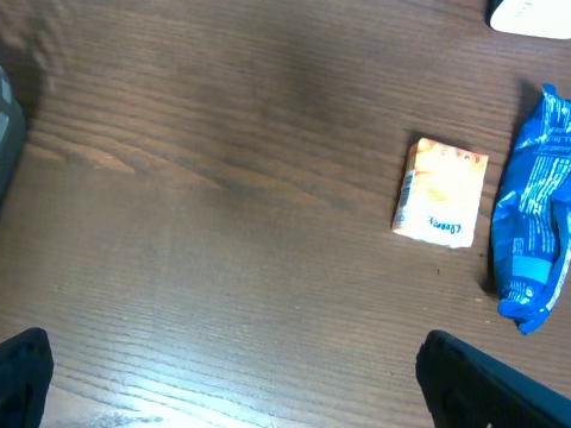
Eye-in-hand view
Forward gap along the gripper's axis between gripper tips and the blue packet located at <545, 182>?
About 8.3 inches.
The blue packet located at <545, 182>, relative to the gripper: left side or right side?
Right.
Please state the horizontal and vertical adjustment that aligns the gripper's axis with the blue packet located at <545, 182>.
9.6 inches to the right / 1.4 inches down.
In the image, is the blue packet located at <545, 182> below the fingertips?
No.
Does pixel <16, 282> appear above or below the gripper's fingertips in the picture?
Above.
